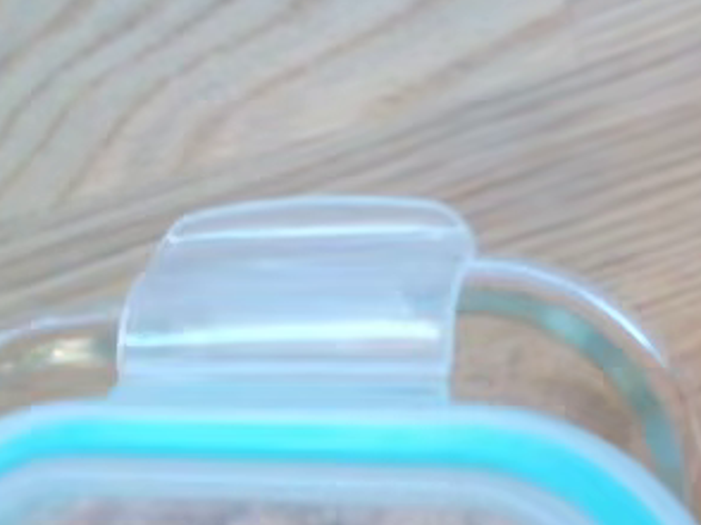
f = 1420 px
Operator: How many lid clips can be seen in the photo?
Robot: One clip can be seen.
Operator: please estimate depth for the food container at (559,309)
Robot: Its depth is about 257 mm.
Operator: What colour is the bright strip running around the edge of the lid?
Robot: Turquoise blue
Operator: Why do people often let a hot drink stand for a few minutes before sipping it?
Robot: They let it cool so that it doesn't burn their mouth.
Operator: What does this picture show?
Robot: A close, slightly blurry view of part of a clear container with a clip-on lid, resting on a wood-grain surface.
